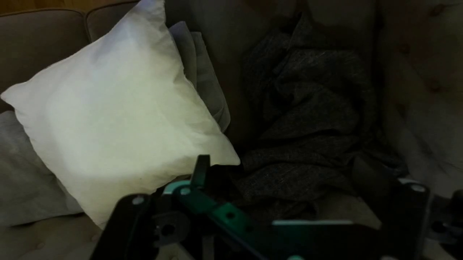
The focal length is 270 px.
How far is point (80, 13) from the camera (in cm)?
74.6
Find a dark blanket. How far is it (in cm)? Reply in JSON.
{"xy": [307, 119], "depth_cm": 69.2}
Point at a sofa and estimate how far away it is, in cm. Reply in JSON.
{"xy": [39, 40], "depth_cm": 74.0}
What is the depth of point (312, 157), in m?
0.68
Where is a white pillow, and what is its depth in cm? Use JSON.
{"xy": [119, 112], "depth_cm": 54.7}
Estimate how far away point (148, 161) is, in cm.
57.9
